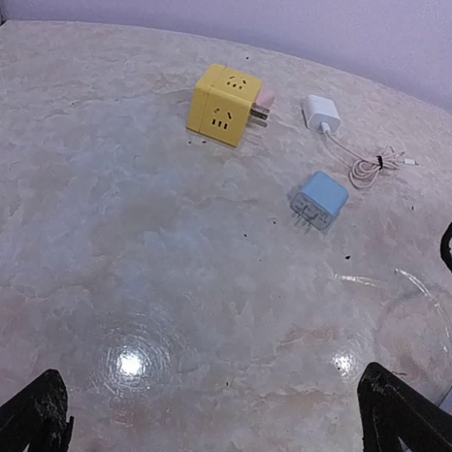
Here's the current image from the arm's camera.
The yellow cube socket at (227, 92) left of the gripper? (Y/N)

N

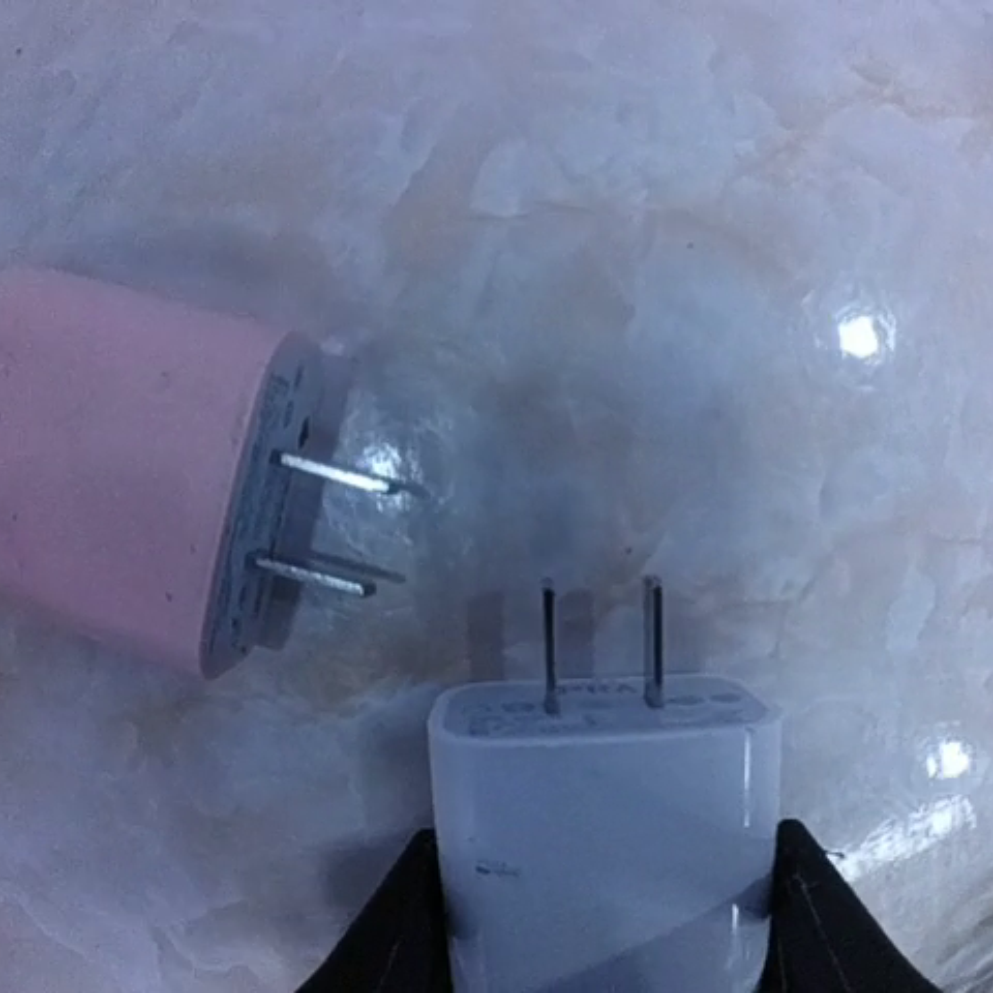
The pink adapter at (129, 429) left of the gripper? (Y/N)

Y

